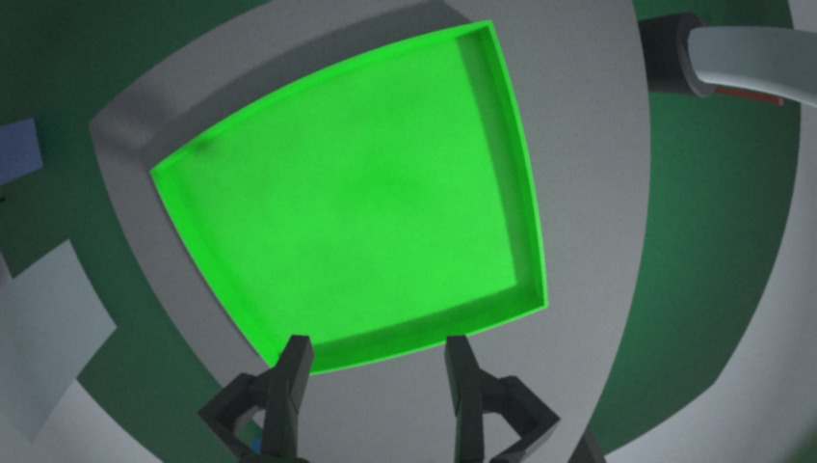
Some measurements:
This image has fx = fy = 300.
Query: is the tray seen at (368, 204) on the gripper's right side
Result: no
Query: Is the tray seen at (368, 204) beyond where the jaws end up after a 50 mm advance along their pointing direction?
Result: yes
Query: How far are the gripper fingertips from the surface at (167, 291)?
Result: about 265 mm
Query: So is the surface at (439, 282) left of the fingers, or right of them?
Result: right
